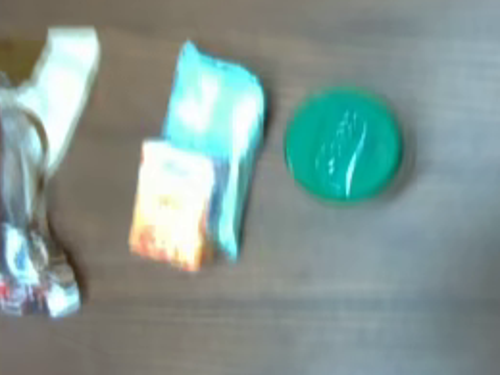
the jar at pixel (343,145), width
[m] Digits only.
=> 0.06
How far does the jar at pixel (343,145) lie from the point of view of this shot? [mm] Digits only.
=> 337
